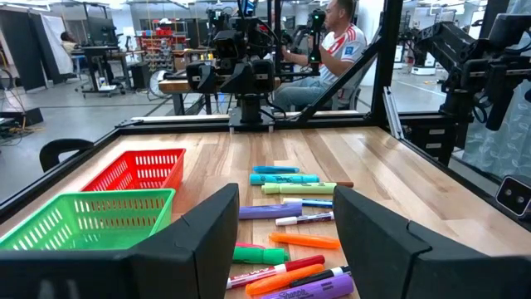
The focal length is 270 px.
To slide the green basket at (104, 220) to the nearest side edge of the photo, which way should it move, right or left?

left

Would the centre of the photo get closer to the green basket at (104, 220) if the green basket at (104, 220) were nudged slightly leftward?

no

